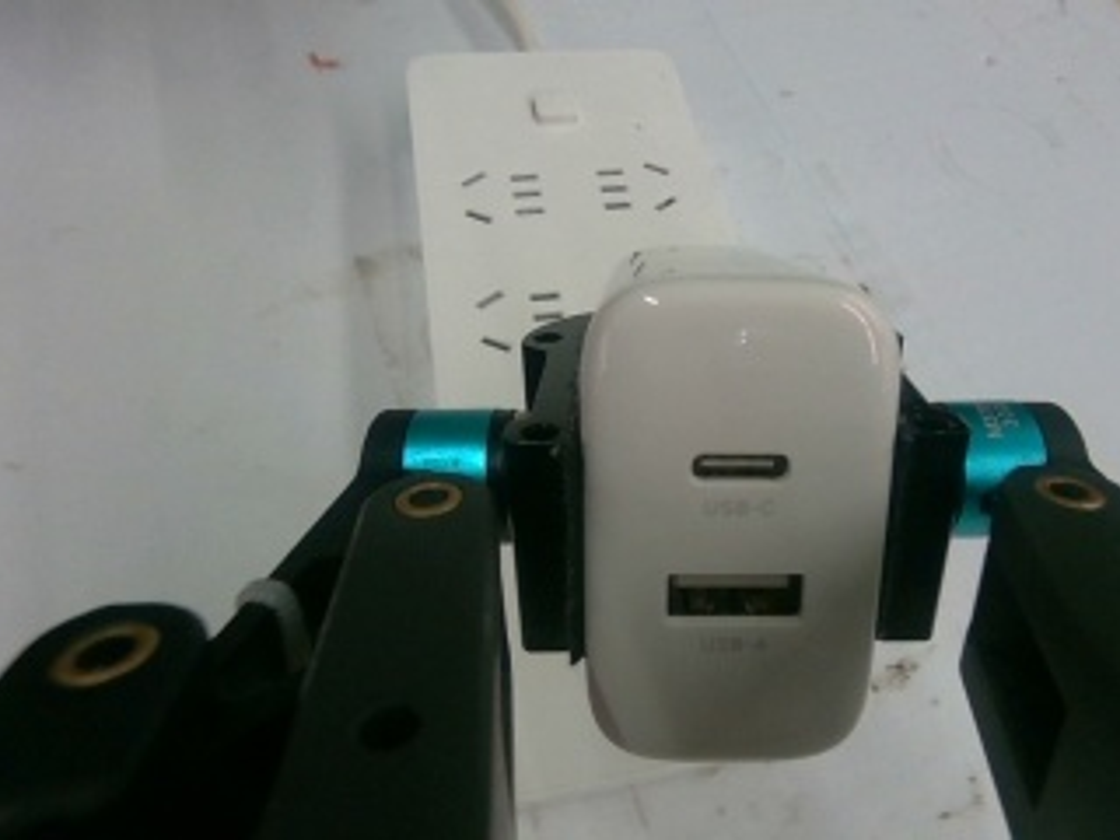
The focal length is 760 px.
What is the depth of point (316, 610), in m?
0.075
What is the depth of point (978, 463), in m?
0.086
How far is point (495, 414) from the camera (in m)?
0.091
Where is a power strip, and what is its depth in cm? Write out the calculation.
Location: (565, 166)
Edges: (425, 235), (721, 208)
Size in the image = √((721 - 425)² + (235 - 208)²) = 297 px
Actual size ≈ 8.5 cm
Distance from the camera = focal length · actual size / size in the image = 760 · 8.5 / 297 = 21.8 cm
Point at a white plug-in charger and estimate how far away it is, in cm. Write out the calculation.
Location: (740, 379)
Edges: (586, 504), (883, 504)
Size in the image = 883 - 586 = 297 px
Actual size ≈ 3.3 cm
Distance from the camera = focal length · actual size / size in the image = 760 · 3.3 / 297 = 8.4 cm
